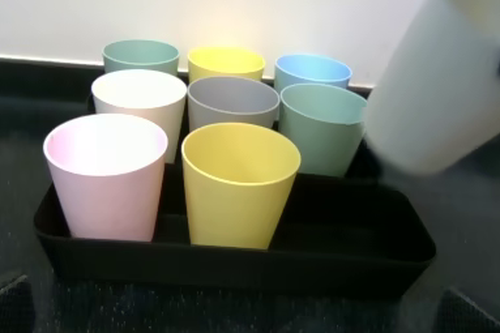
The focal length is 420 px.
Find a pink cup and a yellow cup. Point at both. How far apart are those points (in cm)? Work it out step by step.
Pink cup: at (103, 148), depth ≈ 29.4 cm
Yellow cup: at (242, 159), depth ≈ 29.8 cm
Difference in the image plane ≈ 9.7 cm
Depth difference = 29.8 − 29.4 = 0.4 cm
Straight-line distance = √(difference in the image plane² + depth difference²) = √(9.7² + 0.4²) = 9.7 cm
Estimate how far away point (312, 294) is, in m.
0.276
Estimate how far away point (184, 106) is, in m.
0.361
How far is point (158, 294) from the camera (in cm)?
27.1
